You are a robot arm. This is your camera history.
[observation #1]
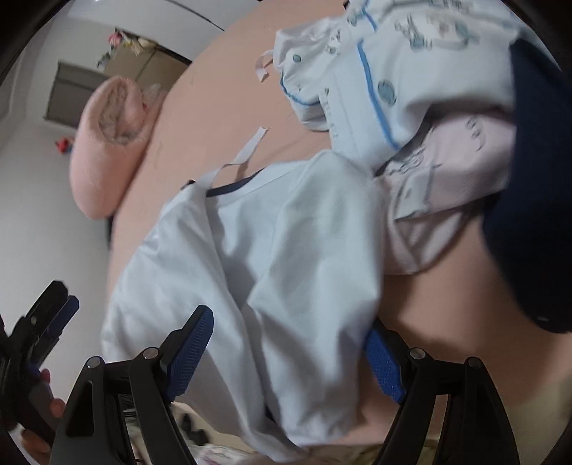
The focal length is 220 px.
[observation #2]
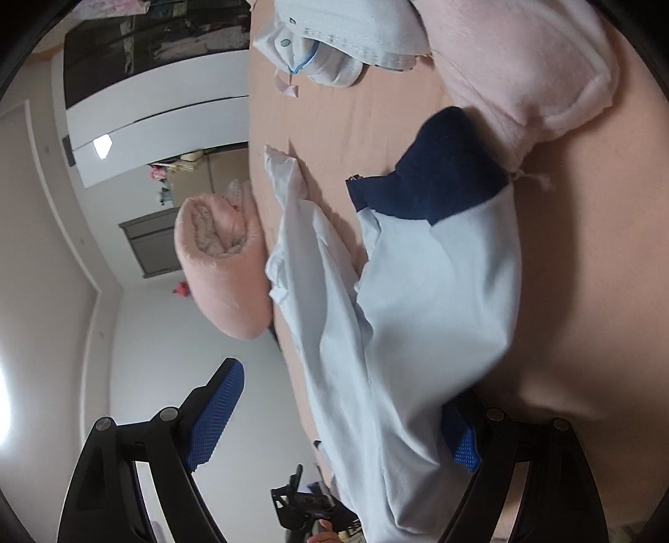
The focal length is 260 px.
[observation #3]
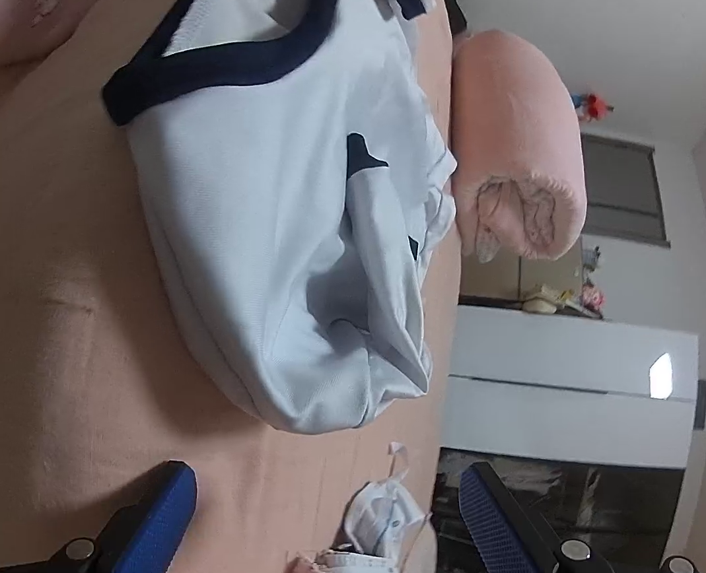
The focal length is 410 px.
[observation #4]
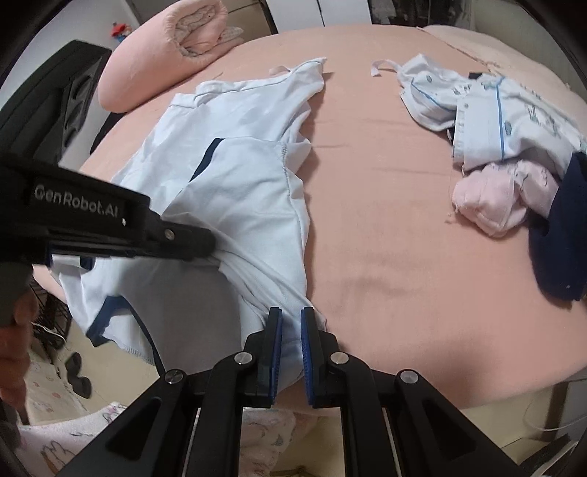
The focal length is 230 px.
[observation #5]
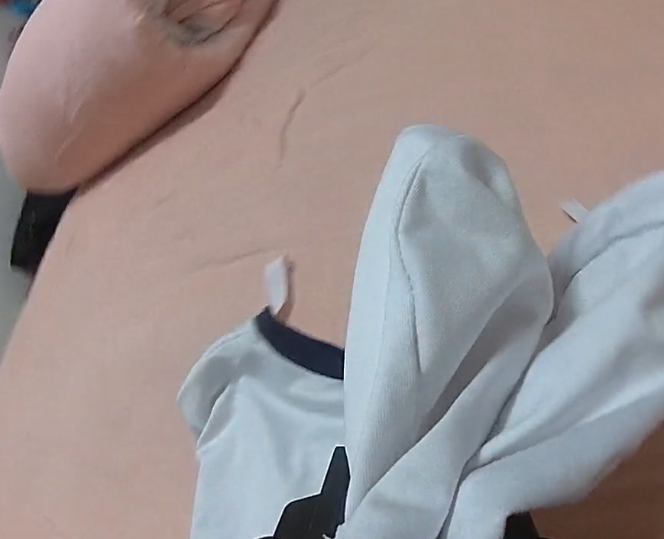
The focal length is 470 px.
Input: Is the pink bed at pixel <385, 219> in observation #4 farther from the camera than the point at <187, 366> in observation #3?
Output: yes
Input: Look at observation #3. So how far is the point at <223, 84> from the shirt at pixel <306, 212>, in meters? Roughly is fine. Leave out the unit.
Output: 0.05
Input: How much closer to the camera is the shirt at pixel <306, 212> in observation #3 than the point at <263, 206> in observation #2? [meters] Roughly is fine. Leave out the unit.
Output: 0.69
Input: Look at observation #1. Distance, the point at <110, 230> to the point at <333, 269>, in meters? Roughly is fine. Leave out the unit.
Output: 2.44
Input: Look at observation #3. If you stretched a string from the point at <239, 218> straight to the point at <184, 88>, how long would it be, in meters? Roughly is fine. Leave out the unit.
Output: 0.03
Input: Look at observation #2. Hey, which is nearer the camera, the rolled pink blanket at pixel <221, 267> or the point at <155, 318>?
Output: rolled pink blanket at pixel <221, 267>
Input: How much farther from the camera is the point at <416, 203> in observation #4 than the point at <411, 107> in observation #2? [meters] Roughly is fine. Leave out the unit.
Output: 0.06
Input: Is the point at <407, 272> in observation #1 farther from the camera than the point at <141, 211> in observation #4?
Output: yes
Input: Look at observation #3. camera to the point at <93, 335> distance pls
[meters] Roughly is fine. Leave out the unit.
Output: 0.08
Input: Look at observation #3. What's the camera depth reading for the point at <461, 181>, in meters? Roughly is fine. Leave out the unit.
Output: 1.02
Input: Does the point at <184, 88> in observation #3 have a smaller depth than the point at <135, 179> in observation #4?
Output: yes
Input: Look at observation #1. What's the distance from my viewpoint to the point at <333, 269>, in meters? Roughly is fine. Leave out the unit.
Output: 0.10
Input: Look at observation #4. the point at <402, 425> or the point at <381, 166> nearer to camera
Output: point at <402, 425>
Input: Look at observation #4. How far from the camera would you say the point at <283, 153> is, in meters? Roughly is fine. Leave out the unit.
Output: 0.15
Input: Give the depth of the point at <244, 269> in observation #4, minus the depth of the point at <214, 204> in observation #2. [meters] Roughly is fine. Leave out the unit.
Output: -1.00
